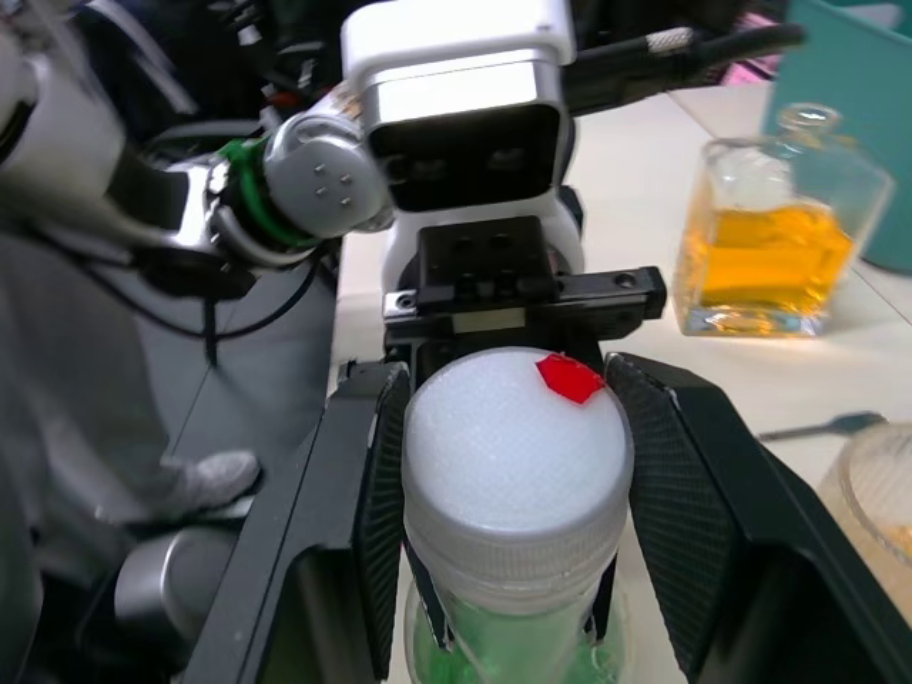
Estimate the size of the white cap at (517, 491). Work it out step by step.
Physical size ≈ 4.4 cm
Edges: (517, 348), (517, 612)
Apparent size = 612 − 348 = 264 px
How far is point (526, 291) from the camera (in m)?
0.14
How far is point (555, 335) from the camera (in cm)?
14.6
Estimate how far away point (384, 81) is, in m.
0.11
